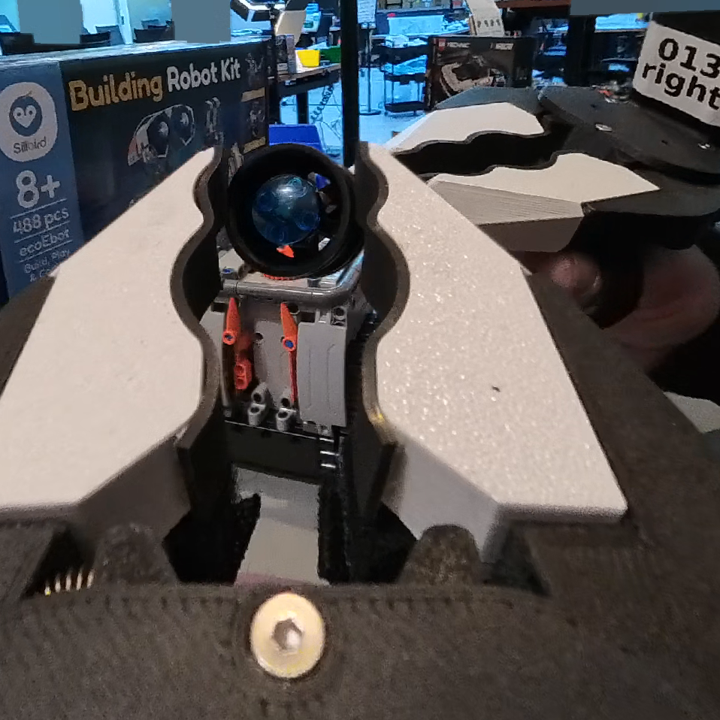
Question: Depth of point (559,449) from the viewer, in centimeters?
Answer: Around 7.5 centimeters

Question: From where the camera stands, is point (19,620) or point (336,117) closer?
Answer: Point (19,620)

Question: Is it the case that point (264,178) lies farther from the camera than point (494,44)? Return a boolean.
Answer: False

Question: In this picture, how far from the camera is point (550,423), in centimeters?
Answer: Around 7.8 centimeters

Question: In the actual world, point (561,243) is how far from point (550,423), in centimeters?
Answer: Around 11.3 centimeters

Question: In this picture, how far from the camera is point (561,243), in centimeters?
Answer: Around 17.7 centimeters

